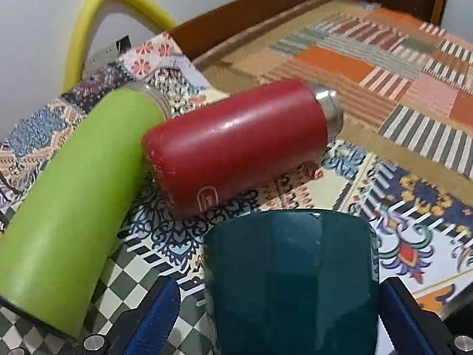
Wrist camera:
If a flash went off at the camera, which object would its light reach last, the dark green faceted cup or the red bottle at x=227, y=146?
The red bottle.
Under the rule 'ignore the red bottle at x=227, y=146 unless it is the nearer of it and the dark green faceted cup to the lens', is the red bottle at x=227, y=146 ignored?
Yes.
Using the usual image convention with the origin at the top-left corner, which has a smaller row index: the dark green faceted cup or the red bottle at x=227, y=146?
The red bottle.
Cropping slivers off the image's upper edge, which object is lost sooner, the red bottle at x=227, y=146 or the dark green faceted cup?
The red bottle.
